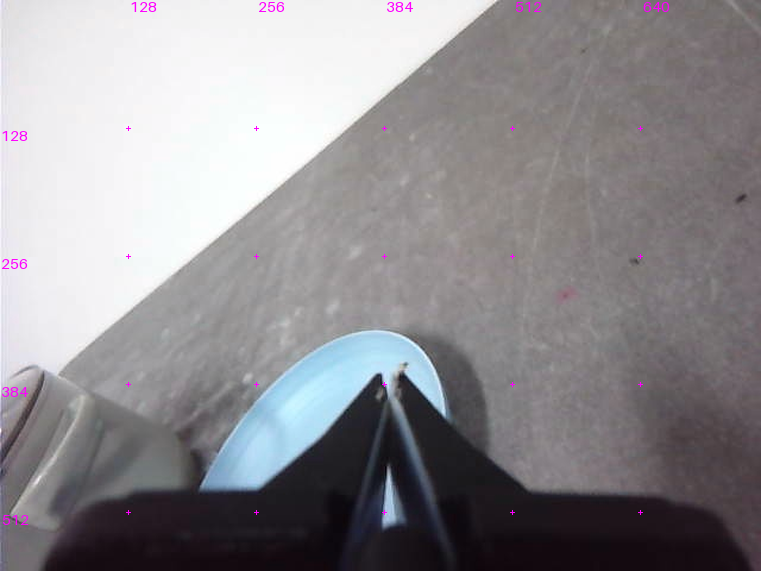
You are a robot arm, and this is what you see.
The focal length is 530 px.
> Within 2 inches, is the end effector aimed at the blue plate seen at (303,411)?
No
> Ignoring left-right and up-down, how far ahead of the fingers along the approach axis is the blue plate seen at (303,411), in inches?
7.7 inches
